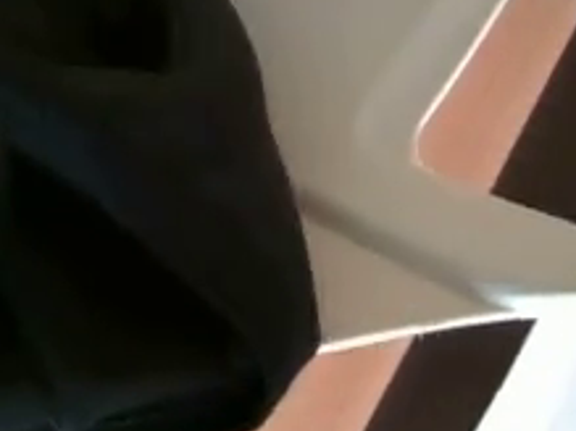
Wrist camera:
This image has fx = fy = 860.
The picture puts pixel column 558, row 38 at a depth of 62.0 cm.
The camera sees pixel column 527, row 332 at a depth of 57.8 cm.
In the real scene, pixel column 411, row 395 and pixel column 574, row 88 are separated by 25.2 cm, point to point.
